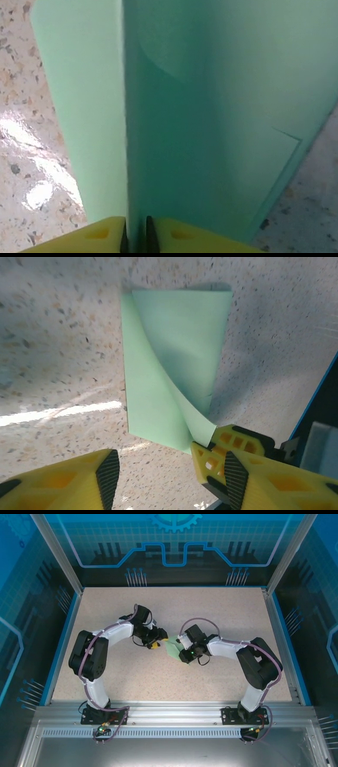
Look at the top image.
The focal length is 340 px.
Lining up the fingers on the paper at pixel 219,70 means moving them 0.023 m right and 0.039 m up.
The fingertips would draw even with the paper at pixel 219,70 after a forward move of 0.023 m.
